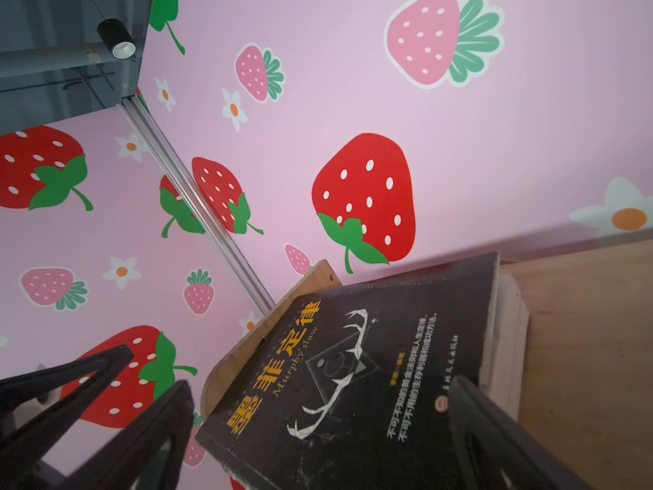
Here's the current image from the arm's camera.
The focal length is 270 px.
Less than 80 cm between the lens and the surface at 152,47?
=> yes
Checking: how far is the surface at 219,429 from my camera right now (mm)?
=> Roughly 208 mm from the viewpoint.
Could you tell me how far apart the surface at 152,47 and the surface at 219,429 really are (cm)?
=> About 60.0 cm, straight-line.
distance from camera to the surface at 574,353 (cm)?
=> The camera is 13.7 cm from the surface at 574,353.
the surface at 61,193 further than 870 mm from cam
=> no
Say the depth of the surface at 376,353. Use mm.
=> Close to 169 mm.
